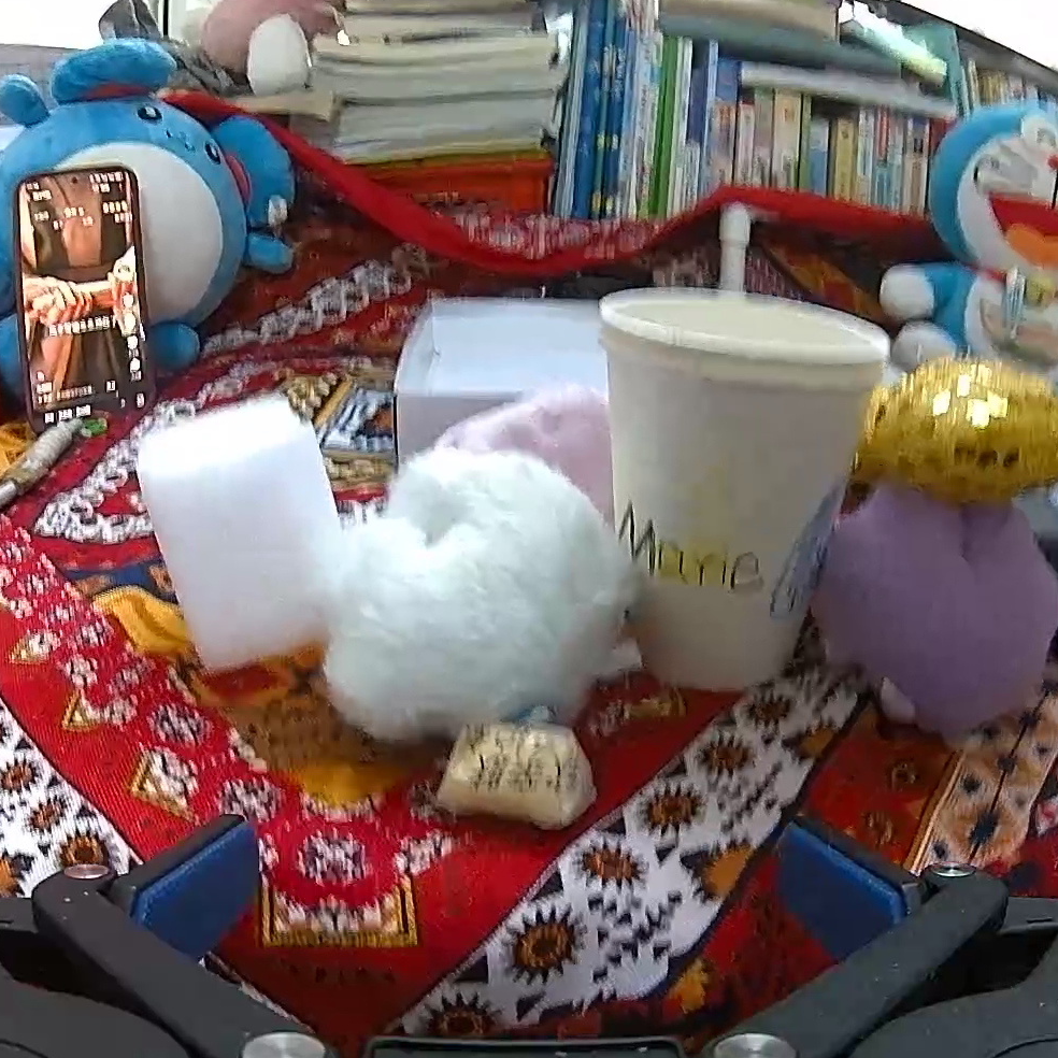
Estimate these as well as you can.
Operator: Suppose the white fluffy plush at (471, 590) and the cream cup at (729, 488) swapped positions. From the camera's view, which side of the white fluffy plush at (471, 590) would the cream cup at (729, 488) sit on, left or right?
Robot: Left
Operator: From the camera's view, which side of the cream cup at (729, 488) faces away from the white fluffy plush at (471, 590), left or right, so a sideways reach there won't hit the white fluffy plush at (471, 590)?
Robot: Right
